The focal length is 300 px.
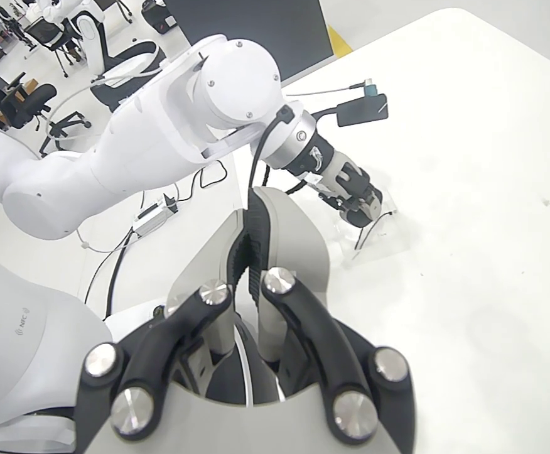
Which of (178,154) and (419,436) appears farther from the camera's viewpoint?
(419,436)

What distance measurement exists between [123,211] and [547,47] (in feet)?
7.842

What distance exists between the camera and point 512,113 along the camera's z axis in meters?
0.493

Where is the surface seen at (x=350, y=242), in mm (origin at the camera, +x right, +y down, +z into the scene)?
(120, 22, 482)

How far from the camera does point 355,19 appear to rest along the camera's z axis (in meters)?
2.017

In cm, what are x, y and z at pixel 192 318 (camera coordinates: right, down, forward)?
(-2.1, 2.4, 7.9)

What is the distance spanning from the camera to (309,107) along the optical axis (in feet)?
2.217

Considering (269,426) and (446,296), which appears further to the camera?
(446,296)

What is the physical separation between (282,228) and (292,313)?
0.032 meters

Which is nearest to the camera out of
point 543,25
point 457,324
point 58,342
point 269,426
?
point 269,426

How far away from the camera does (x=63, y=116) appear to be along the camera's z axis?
10.242 ft

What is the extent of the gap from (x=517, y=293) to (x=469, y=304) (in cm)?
5.2

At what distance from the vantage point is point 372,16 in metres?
1.965

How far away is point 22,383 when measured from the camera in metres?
0.376

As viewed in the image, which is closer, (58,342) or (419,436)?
(419,436)

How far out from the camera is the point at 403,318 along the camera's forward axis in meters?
0.409

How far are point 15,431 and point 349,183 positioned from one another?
59.9 cm

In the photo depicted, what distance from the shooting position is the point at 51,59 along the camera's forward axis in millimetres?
4121

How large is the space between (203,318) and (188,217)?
1686 millimetres

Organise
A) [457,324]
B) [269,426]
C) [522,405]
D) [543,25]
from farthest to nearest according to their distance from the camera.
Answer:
[543,25] → [457,324] → [522,405] → [269,426]

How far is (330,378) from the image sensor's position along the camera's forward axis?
67 mm

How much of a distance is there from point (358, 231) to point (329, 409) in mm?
442

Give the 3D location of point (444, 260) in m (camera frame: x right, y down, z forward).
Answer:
(0.225, 0.043, 0.426)
